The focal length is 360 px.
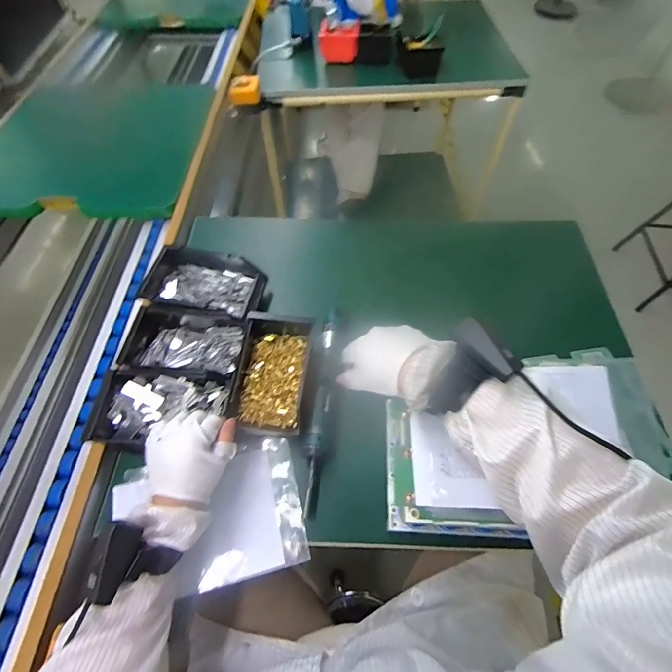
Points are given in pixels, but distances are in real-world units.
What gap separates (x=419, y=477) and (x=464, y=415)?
77 millimetres

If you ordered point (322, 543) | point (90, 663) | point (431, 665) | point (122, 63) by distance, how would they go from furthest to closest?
point (122, 63) > point (322, 543) > point (90, 663) > point (431, 665)

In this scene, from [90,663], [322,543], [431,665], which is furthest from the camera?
[322,543]

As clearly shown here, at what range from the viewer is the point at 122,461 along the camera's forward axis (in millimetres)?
520

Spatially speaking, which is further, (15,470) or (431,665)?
(15,470)

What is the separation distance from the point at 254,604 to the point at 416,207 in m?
1.69

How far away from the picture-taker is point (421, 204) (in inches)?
69.29

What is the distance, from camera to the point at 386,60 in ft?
3.60

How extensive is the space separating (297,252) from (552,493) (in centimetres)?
80.1

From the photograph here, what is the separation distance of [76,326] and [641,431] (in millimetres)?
1328

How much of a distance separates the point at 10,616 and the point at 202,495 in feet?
0.88

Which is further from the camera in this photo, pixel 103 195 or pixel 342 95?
pixel 103 195

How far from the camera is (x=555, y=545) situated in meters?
0.30

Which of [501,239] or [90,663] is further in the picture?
[501,239]

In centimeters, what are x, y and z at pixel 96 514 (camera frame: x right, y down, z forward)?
(-31.5, 23.5, 47.7)

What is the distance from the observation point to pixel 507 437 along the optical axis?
1.043 feet

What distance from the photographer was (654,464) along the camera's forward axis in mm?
504

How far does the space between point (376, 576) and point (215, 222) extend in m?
1.02

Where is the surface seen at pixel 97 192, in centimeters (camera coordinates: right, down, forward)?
(-83.4, -50.3, 126.8)

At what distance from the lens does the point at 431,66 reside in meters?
1.06

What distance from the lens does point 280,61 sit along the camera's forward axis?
1.10 metres

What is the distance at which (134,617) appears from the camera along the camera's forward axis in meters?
0.35

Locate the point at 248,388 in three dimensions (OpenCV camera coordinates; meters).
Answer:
(-0.129, 0.077, 0.533)
